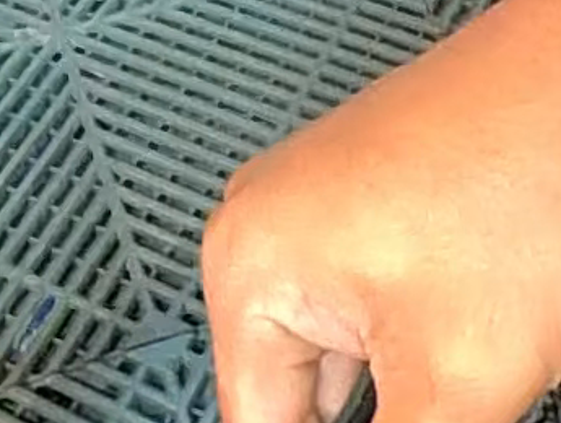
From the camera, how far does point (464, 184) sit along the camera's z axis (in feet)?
0.599

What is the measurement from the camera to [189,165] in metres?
0.494

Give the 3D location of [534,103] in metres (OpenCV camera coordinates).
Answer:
(0.047, -0.020, 0.185)

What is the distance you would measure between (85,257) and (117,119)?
0.268 ft

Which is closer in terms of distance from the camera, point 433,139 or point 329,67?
point 433,139

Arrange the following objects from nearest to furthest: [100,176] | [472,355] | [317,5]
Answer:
[472,355]
[100,176]
[317,5]

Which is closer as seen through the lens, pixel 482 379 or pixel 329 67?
pixel 482 379

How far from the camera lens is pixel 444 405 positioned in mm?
185

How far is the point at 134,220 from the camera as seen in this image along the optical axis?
476 mm

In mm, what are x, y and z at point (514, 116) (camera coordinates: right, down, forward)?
(43, -18, 184)

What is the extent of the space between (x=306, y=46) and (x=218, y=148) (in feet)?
0.272

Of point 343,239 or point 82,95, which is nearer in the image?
point 343,239

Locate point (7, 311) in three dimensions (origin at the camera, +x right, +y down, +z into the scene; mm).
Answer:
(-128, 47, 448)

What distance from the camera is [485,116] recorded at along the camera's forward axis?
18.6 centimetres

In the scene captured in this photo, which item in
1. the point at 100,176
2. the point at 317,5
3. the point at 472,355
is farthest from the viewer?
the point at 317,5

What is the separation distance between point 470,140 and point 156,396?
0.275 m

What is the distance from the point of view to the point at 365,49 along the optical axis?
53.5cm

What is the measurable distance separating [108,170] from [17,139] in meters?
0.055

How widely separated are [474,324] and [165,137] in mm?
339

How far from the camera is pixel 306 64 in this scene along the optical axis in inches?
20.81

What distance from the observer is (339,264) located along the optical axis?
19.0 centimetres

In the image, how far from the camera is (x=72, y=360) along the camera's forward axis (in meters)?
0.435

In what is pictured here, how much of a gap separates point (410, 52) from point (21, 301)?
247 mm
